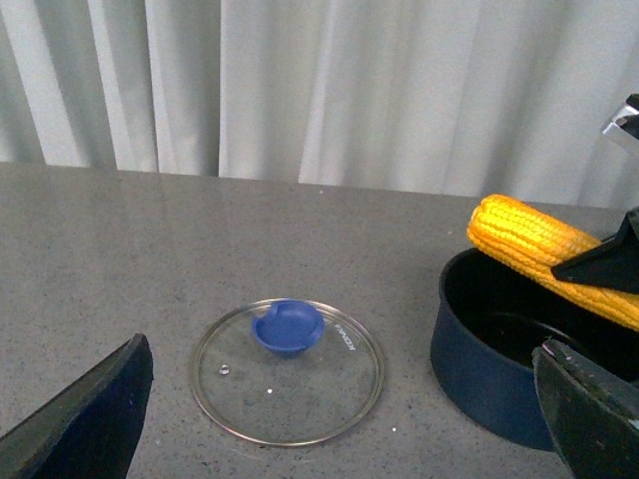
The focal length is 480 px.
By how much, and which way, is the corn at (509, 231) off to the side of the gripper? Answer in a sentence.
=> Seen from the wrist camera, the corn at (509, 231) is offset from the fingertips by 16.3 cm right.
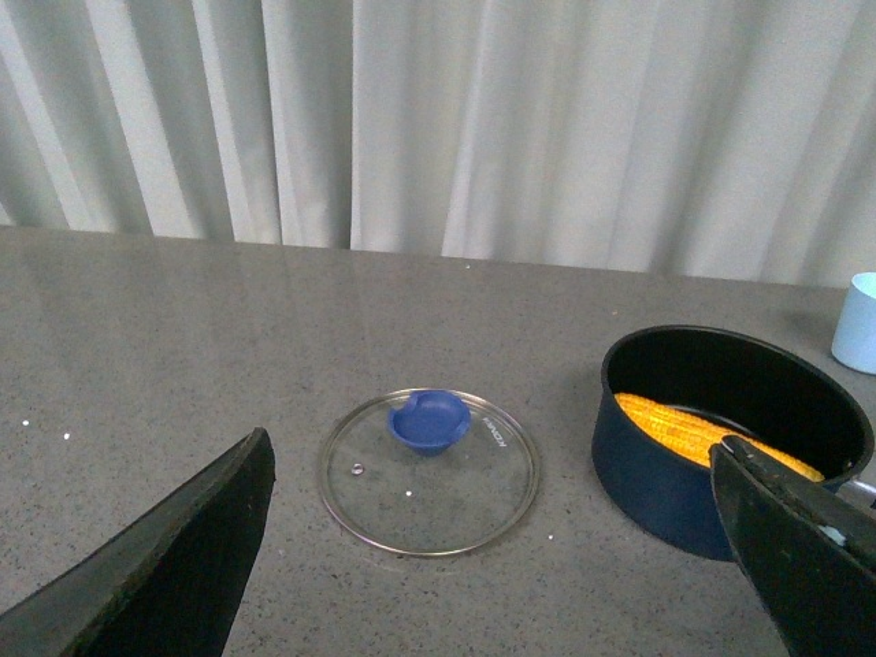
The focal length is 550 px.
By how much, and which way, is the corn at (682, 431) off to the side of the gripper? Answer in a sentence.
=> Seen from the wrist camera, the corn at (682, 431) is offset from the fingertips by 18.0 cm right.
